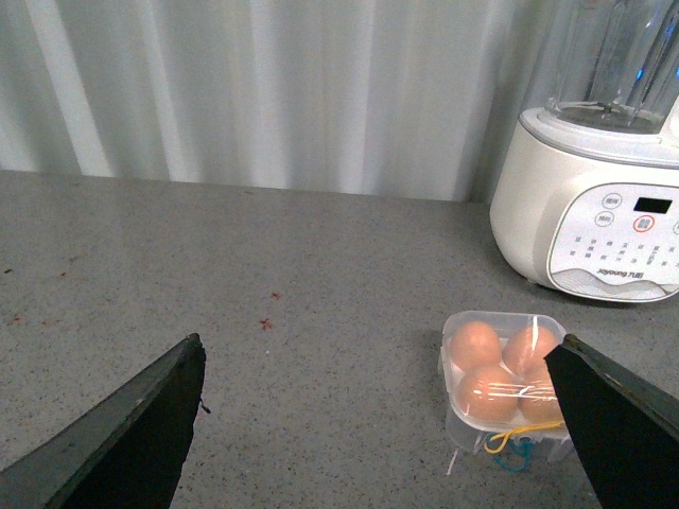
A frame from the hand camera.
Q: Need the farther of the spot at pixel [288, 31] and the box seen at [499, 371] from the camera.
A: the spot at pixel [288, 31]
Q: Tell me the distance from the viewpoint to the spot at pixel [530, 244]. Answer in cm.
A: about 46.0 centimeters
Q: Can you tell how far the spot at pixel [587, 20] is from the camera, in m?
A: about 0.441 meters
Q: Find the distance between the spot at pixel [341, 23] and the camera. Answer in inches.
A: about 22.9 inches
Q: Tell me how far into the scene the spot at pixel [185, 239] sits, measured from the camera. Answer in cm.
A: about 55.8 centimeters
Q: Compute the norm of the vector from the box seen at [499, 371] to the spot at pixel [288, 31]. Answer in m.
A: about 0.529 meters
